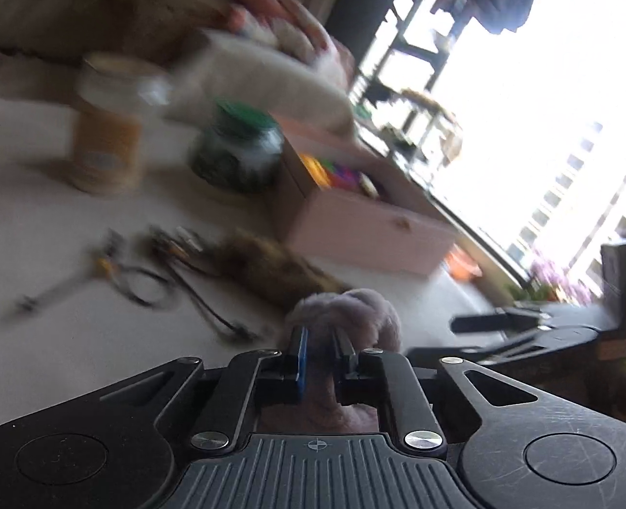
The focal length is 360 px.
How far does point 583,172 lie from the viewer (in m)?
1.862

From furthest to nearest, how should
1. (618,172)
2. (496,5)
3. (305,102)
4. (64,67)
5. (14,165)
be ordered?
(618,172), (496,5), (64,67), (305,102), (14,165)

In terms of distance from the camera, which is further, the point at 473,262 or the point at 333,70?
the point at 473,262

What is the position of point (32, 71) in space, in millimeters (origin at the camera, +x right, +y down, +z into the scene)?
(-611, -393, 532)

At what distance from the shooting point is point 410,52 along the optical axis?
104.41 inches

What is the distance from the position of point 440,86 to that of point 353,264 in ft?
8.779

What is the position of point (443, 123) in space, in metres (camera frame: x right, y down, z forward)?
(0.844, -0.845, 2.127)

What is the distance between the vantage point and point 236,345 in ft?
0.695

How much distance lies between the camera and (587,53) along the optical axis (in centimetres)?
160.7

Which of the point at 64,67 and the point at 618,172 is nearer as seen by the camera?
the point at 64,67

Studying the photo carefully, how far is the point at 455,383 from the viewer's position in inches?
3.10

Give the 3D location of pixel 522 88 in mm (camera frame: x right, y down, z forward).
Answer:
(1473, -1161, 2041)

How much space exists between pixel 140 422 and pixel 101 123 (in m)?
0.245

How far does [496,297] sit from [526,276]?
0.227 metres

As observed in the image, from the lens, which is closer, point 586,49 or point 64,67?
point 64,67

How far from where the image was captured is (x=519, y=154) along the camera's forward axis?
215.9 cm

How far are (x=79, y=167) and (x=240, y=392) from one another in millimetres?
259

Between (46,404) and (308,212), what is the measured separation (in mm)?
240

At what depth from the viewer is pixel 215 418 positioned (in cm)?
6.7

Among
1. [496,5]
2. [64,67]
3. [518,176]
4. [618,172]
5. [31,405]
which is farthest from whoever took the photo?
[518,176]

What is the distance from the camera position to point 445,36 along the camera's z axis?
7.595 feet

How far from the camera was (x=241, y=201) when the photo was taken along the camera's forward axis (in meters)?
0.351

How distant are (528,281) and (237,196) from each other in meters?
1.955
